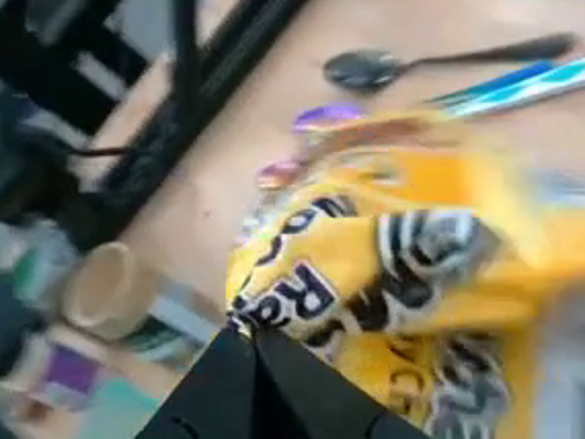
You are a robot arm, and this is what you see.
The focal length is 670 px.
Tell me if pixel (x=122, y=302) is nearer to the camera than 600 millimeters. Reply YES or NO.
YES
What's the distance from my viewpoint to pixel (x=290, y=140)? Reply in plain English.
Roughly 540 millimeters from the viewpoint.
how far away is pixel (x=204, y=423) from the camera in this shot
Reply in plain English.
Close to 70 millimeters.
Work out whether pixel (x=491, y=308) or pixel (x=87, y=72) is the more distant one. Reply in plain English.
pixel (x=87, y=72)
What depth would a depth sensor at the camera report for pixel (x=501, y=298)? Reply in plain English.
120 millimeters or so.
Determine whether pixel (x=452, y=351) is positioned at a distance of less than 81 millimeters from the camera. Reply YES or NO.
NO
